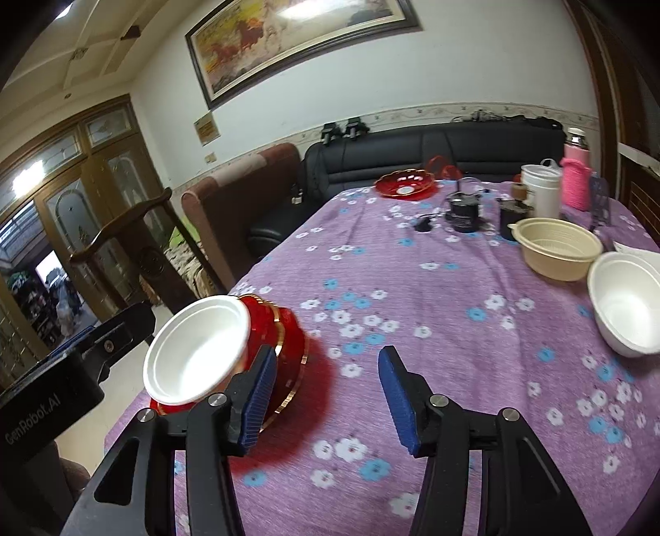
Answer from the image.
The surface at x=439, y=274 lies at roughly 33 centimeters from the camera.
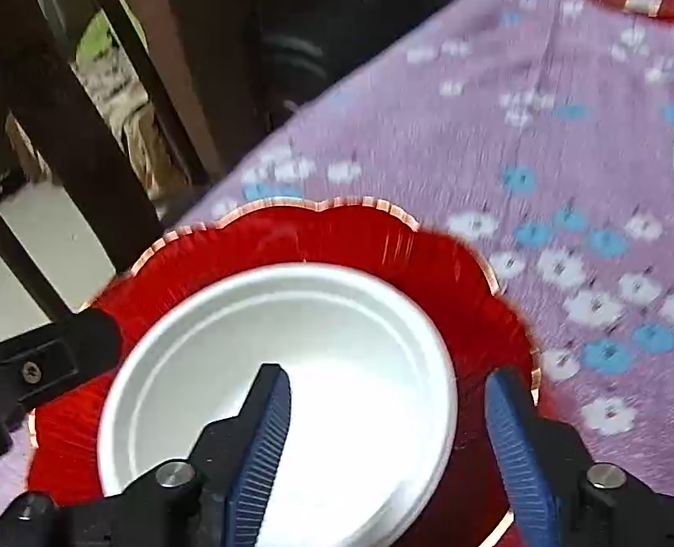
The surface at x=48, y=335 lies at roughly 11 centimeters from the camera.
